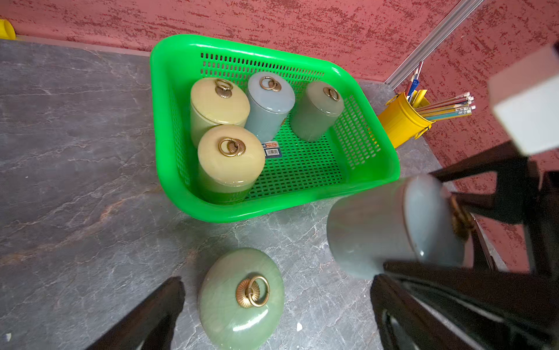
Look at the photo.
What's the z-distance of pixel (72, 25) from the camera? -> 32.5 cm
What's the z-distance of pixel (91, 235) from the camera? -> 22.5 cm
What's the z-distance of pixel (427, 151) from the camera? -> 60.8 cm
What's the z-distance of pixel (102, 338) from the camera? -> 6.1 cm
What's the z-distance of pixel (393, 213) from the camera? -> 14.0 cm
